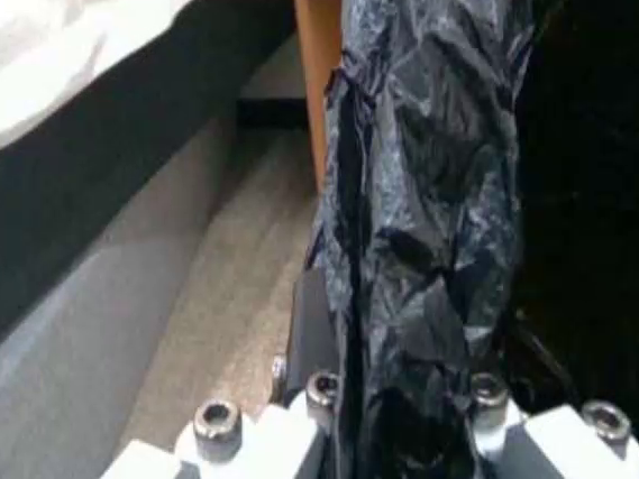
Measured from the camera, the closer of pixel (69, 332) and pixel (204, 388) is pixel (69, 332).
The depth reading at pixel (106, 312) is 571mm.
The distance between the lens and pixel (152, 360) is 684mm.
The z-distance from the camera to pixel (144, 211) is 663mm.
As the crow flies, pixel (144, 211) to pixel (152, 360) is 140mm.
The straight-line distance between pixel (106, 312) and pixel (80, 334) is 47mm.
